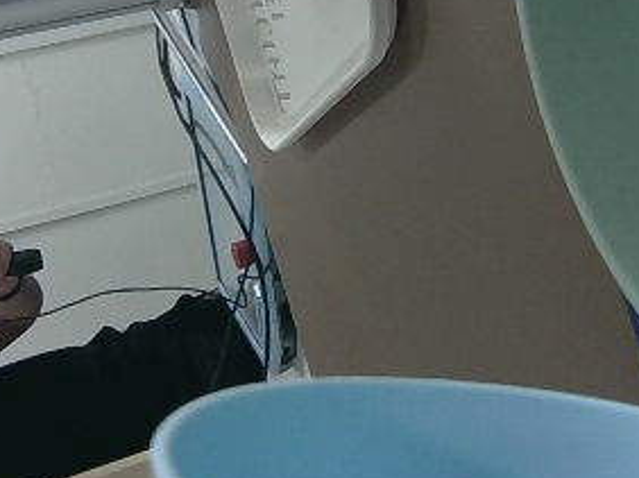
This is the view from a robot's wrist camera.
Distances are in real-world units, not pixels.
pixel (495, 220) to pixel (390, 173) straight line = 8.9 cm
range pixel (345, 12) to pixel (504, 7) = 12.8 cm
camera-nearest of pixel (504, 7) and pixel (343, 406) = Pixel (343, 406)
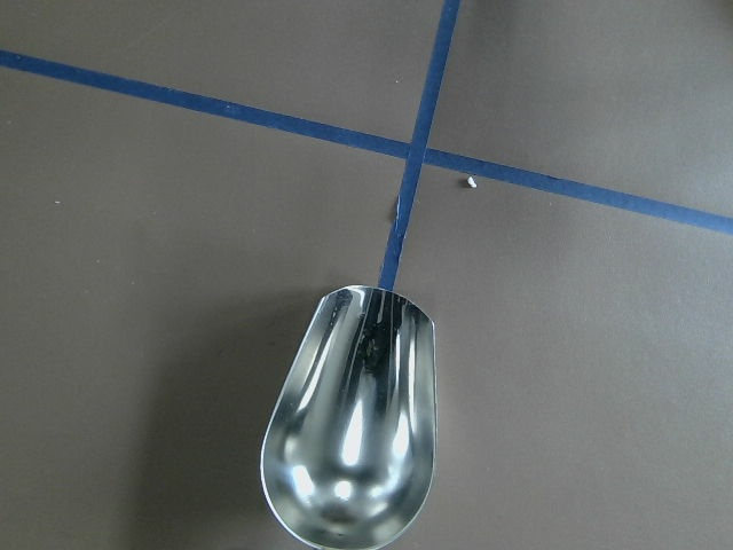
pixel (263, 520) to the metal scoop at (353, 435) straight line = 8.5 cm
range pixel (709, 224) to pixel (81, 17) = 42.6 cm
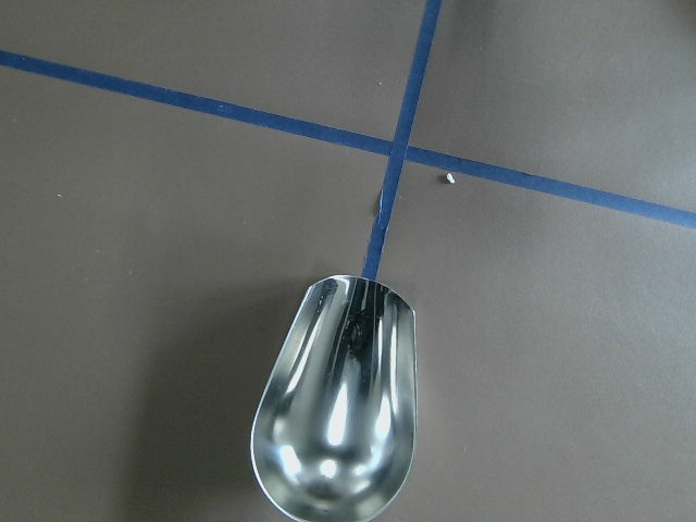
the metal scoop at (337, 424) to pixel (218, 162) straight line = 19.0 cm
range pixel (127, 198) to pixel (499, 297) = 26.1 cm
